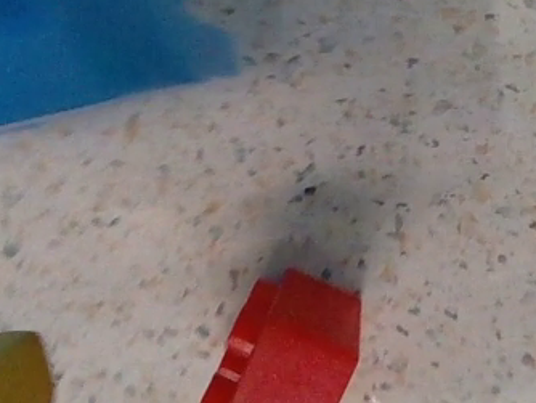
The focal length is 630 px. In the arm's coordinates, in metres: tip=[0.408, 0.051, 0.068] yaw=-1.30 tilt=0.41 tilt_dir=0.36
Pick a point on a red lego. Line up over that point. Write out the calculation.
Red lego: pixel (289, 360)
Where the gripper would land: (344, 266)
Gap right in the picture ≈ -0.010 m
Gap up in the picture ≈ -0.011 m
Picture right, in the arm's axes = (cos(yaw), sin(yaw)) = (cos(-1.30), sin(-1.30)) = (0.267, -0.964)
Picture up, in the arm's axes = (-sin(yaw), cos(yaw)) = (0.964, 0.267)
Move = gap right × picture right + gap up × picture up = -0.010 × (0.267, -0.964) + (-0.011) × (0.964, 0.267) = (-0.013, 0.007) m
New position = tip + move = (0.408, 0.051) + (-0.013, 0.007) = (0.395, 0.058) m
Length of the move = √((-0.013)² + 0.007²) = 0.015 m
Lined up before moving (within 0.02 m)? 0.015 < 0.02, so yes
